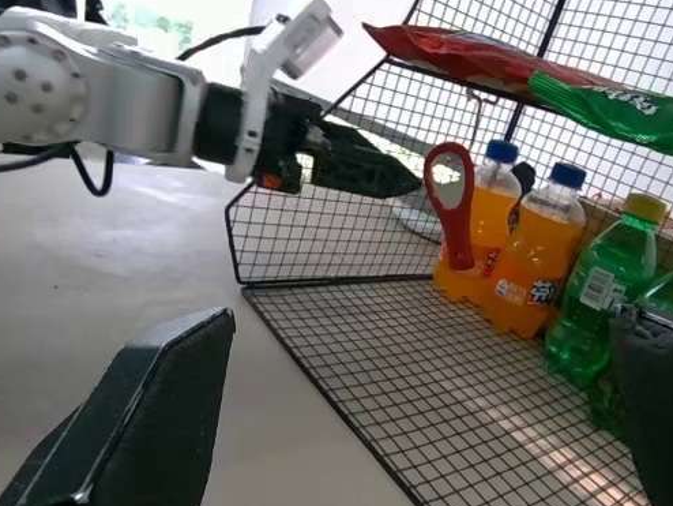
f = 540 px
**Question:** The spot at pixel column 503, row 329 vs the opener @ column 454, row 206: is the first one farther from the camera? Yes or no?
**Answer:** Yes

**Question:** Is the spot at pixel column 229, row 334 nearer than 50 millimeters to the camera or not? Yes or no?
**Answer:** No

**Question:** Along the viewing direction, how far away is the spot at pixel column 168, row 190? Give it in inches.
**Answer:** 24.5 inches

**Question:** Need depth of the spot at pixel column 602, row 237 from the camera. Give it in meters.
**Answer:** 0.402 meters

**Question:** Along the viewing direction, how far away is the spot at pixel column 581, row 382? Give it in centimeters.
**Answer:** 41.5 centimeters

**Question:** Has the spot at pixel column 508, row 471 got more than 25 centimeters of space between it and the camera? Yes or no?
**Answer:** Yes

